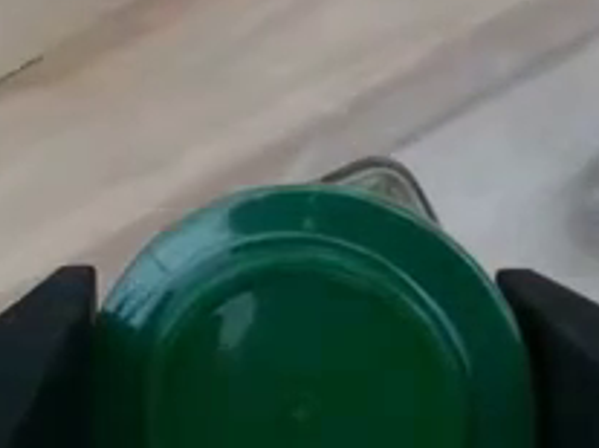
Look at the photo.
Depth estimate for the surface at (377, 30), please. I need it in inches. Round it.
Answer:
approximately 10 inches
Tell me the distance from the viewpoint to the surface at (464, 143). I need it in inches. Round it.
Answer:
approximately 10 inches
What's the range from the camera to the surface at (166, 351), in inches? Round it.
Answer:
approximately 4 inches
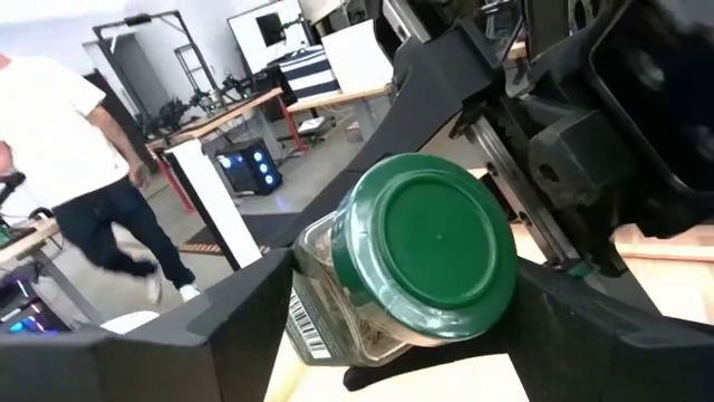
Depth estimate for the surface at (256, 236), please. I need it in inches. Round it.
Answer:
approximately 108 inches
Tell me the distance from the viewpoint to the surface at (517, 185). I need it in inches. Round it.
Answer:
approximately 5 inches
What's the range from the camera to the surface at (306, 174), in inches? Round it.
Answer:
approximately 141 inches
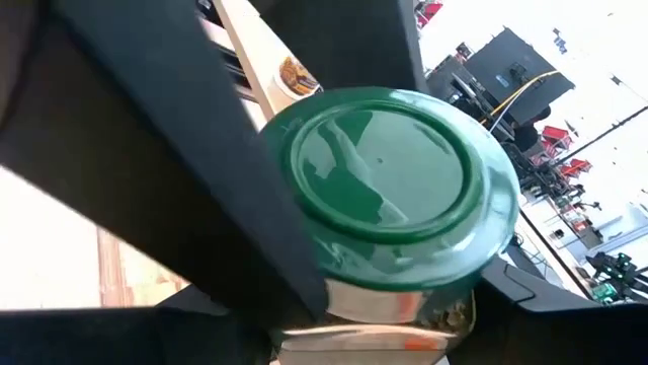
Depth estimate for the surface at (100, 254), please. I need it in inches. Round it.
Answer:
approximately 11 inches
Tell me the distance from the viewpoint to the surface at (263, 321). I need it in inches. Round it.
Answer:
approximately 2 inches
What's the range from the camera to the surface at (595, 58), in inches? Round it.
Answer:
approximately 108 inches
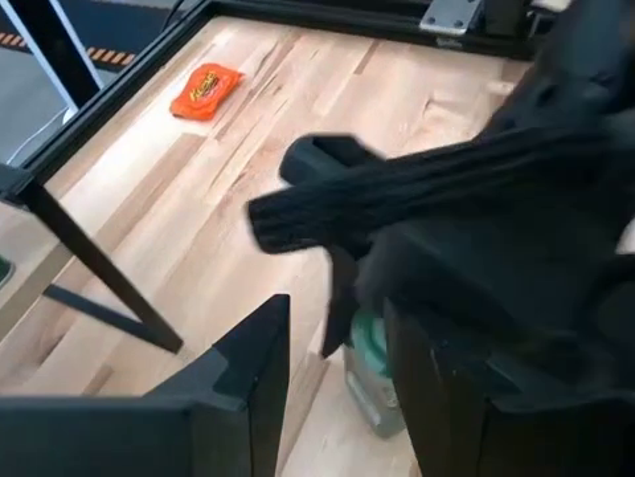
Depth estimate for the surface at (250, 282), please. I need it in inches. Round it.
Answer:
approximately 13 inches
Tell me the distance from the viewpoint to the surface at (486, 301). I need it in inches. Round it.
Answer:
approximately 4 inches
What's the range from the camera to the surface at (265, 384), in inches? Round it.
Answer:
approximately 3 inches
